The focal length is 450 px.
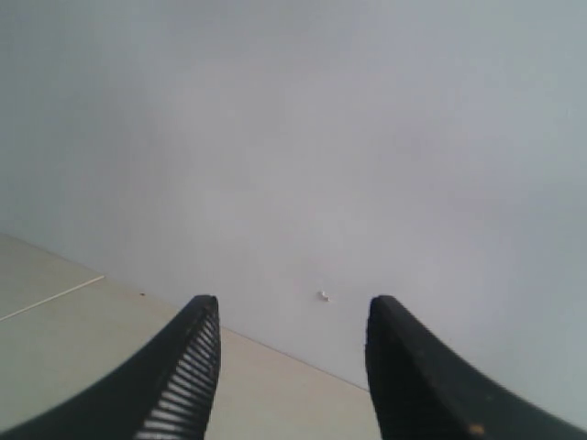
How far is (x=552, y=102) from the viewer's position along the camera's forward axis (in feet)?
1.44

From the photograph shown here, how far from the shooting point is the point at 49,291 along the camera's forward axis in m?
0.84

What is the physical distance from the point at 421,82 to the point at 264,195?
26.2cm

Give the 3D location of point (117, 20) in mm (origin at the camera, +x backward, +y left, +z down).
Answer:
(-677, 259, -268)

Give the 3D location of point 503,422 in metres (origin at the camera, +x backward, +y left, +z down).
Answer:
(-0.065, -0.030, 0.032)

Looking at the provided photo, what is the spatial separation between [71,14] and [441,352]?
80.1cm

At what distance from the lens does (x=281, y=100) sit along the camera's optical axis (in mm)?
582

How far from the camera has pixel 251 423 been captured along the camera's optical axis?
0.59 metres

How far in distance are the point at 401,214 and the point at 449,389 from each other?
0.49 meters

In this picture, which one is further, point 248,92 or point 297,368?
point 297,368

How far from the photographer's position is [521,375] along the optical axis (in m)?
0.53

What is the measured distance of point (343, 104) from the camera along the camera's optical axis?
54.2 cm

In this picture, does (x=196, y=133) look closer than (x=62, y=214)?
Yes

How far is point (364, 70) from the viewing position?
0.52 meters

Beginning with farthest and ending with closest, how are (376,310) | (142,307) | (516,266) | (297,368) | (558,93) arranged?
(142,307) > (297,368) > (516,266) > (558,93) > (376,310)

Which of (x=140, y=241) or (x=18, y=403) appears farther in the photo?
(x=140, y=241)

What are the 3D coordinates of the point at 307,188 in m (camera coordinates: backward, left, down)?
(-0.602, -0.021, -0.017)

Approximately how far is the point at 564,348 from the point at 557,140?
231 mm

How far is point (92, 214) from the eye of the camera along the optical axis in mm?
848

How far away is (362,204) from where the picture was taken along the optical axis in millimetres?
570

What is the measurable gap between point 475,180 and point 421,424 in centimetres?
45.7

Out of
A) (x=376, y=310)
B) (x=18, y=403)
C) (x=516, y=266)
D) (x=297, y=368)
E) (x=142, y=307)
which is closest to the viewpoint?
(x=376, y=310)

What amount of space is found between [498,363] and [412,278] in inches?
5.45
